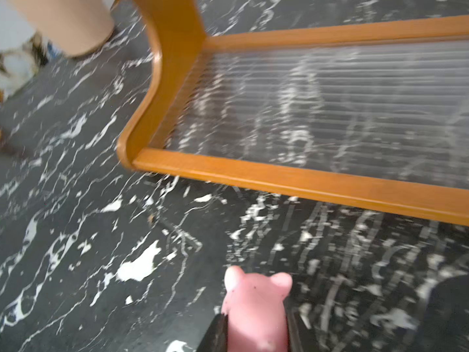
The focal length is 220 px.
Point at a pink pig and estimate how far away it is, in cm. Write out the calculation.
Pixel: (253, 307)
Endpoints: (228, 320), (286, 323)
Size in the image = sqrt((286 - 228)**2 + (323 - 320)**2) = 58 px
True size ~ 2.2 cm
Depth = focal length * true size / size in the image = 220 * 2.2 / 58 = 8.3 cm
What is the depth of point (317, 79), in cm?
22.3
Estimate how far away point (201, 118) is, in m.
0.236
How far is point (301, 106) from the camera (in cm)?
21.2
